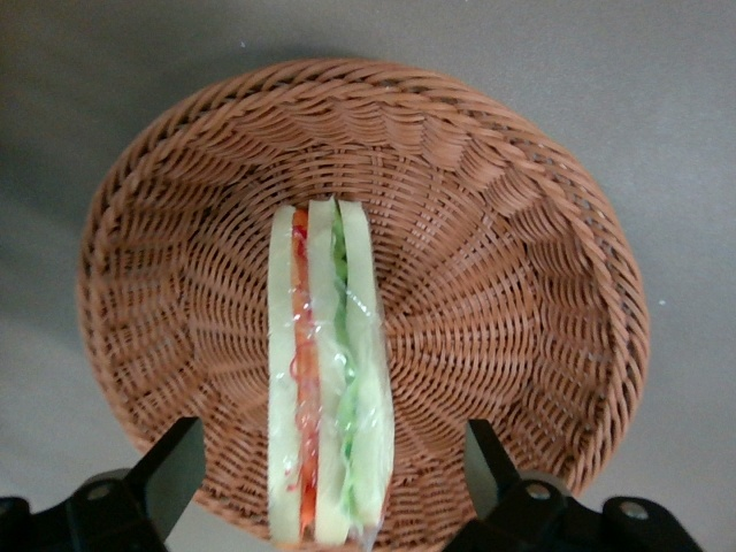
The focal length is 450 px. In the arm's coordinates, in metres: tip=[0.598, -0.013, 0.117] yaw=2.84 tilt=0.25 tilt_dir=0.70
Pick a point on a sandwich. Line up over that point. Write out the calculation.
Sandwich: at (327, 380)
Going straight down, the gripper lands at: (351, 381)
Offset right in the image ≈ -0.010 m
Offset up in the image ≈ 0.000 m
Image right, in the arm's axes = (cos(yaw), sin(yaw)) = (cos(2.84), sin(2.84)) = (-0.955, 0.297)
Image up, in the arm's axes = (-sin(yaw), cos(yaw)) = (-0.297, -0.955)
Move = offset right × image right + offset up × image up = -0.010 × (-0.955, 0.297) + 0.000 × (-0.297, -0.955) = (0.010, -0.003) m
Target = tip + move = (0.598, -0.013) + (0.010, -0.003) = (0.608, -0.016) m
Length of the move = √(0.010² + (-0.003)²) = 0.010 m
Lined up to begin with (within 0.02 m)? 0.010 < 0.02, so yes
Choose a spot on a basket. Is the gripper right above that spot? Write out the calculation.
Basket: at (539, 345)
Going straight down, the gripper lands at: (351, 381)
Offset right in the image ≈ 0.096 m
Offset up in the image ≈ -0.018 m (as if seen from straight overhead; perspective puts the point's pixel above the landing spot)
Image right, in the arm's axes = (cos(yaw), sin(yaw)) = (cos(2.84), sin(2.84)) = (-0.955, 0.297)
Image up, in the arm's axes = (-sin(yaw), cos(yaw)) = (-0.297, -0.955)
Move = offset right × image right + offset up × image up = 0.096 × (-0.955, 0.297) + (-0.018) × (-0.297, -0.955) = (-0.086, 0.046) m
Target = tip + move = (0.598, -0.013) + (-0.086, 0.046) = (0.512, 0.033) m
Length of the move = √((-0.086)² + 0.046²) = 0.098 m
Lined up (within 0.02 m)? 0.098 ≥ 0.02, so no
